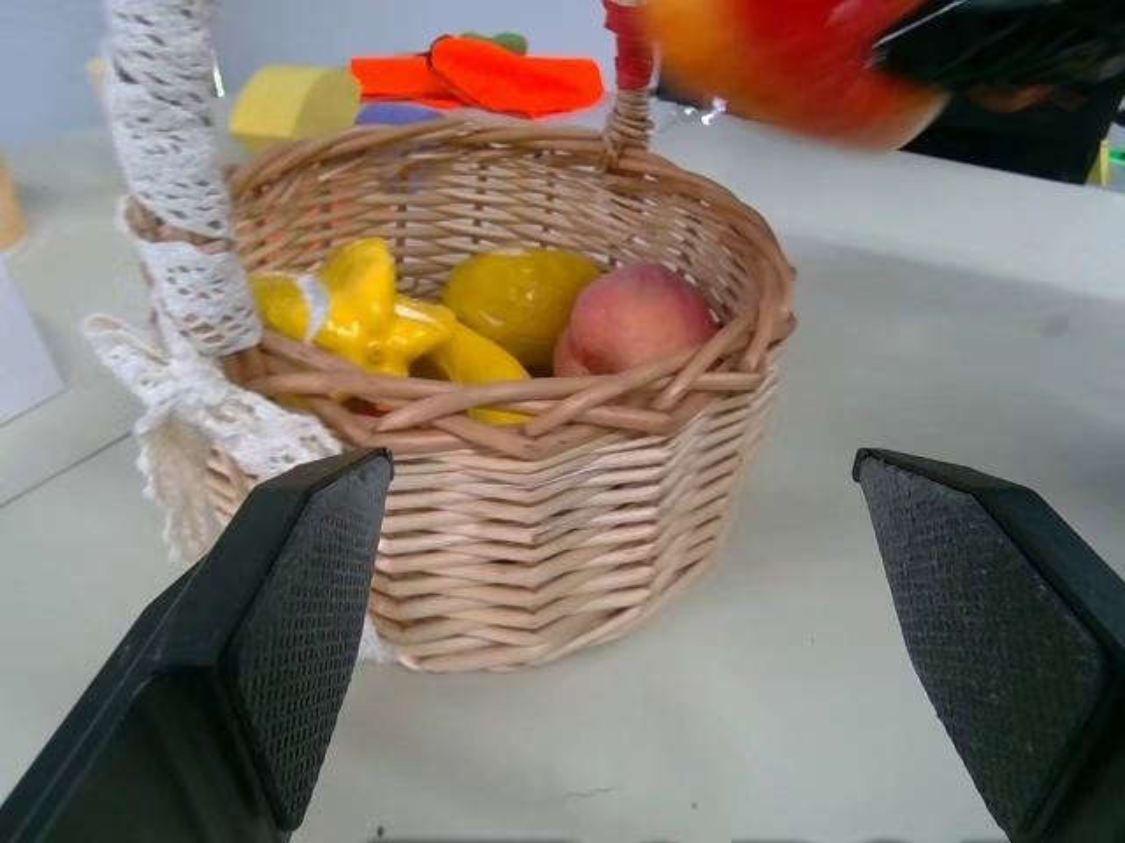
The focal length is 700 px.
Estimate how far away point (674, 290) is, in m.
0.255
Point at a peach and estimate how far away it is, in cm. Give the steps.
Location: (637, 320)
Endpoints: (561, 334), (704, 297)
Apparent span = sqrt((704 - 561)**2 + (334 - 297)**2) = 148 px
Physical span ~ 5.5 cm
Depth = focal length * physical span / apparent span = 700 * 5.5 / 148 = 26.0 cm
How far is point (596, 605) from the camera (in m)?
0.210
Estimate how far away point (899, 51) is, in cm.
15.4
